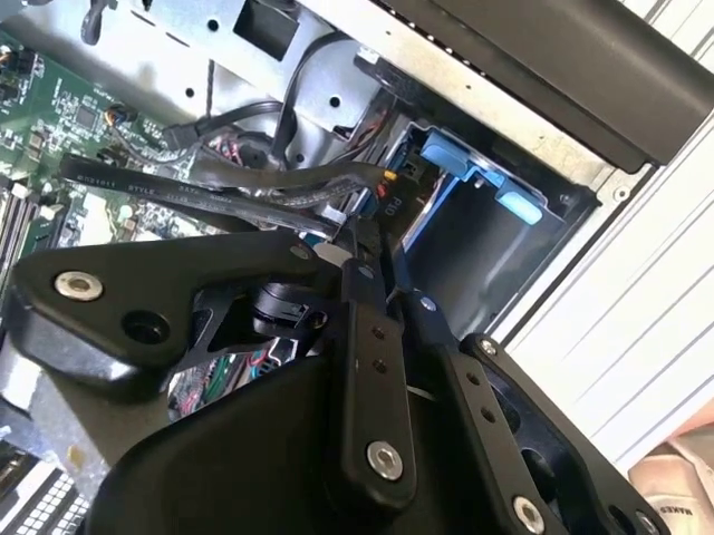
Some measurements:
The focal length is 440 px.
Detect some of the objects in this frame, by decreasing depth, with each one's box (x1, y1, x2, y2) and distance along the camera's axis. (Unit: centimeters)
1. black cable: [109, 124, 196, 166], 28.8 cm
2. green circuit board: [0, 32, 216, 298], 28.1 cm
3. black cable: [162, 101, 298, 150], 25.8 cm
4. black cable: [328, 107, 392, 165], 21.2 cm
5. black cable: [270, 31, 350, 158], 20.9 cm
6. black cable: [268, 179, 364, 208], 15.8 cm
7. blue drive bracket: [421, 130, 547, 226], 14.7 cm

